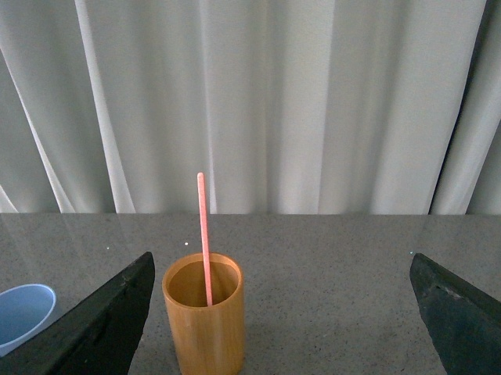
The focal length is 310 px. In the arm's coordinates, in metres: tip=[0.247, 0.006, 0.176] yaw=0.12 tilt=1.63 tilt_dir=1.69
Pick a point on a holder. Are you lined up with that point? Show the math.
Holder: pixel (202, 323)
Where the gripper would land, going straight down: below the image
Gap right in the image ≈ -0.058 m
Gap up in the image ≈ 0.123 m
Image right, in the arm's axes = (cos(yaw), sin(yaw)) = (cos(0.12), sin(0.12)) = (0.993, 0.120)
Image up, in the arm's axes = (-sin(yaw), cos(yaw)) = (-0.120, 0.993)
Move = gap right × image right + gap up × image up = -0.058 × (0.993, 0.120) + 0.123 × (-0.120, 0.993) = (-0.072, 0.115) m
New position = tip + move = (0.247, 0.006) + (-0.072, 0.115) = (0.175, 0.121) m
Distance to move = √((-0.072)² + 0.115²) = 0.136 m
Lined up (within 0.02 m)? 0.136 ≥ 0.02, so no
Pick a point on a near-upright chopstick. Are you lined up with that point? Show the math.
Near-upright chopstick: pixel (204, 235)
Where the gripper would land, going straight down: below the image
Gap right in the image ≈ -0.062 m
Gap up in the image ≈ 0.202 m
Image right, in the arm's axes = (cos(yaw), sin(yaw)) = (cos(0.12), sin(0.12)) = (0.993, 0.120)
Image up, in the arm's axes = (-sin(yaw), cos(yaw)) = (-0.120, 0.993)
Move = gap right × image right + gap up × image up = -0.062 × (0.993, 0.120) + 0.202 × (-0.120, 0.993) = (-0.086, 0.193) m
New position = tip + move = (0.247, 0.006) + (-0.086, 0.193) = (0.161, 0.199) m
Distance to move = √((-0.086)² + 0.193²) = 0.211 m
Lined up (within 0.02 m)? 0.211 ≥ 0.02, so no
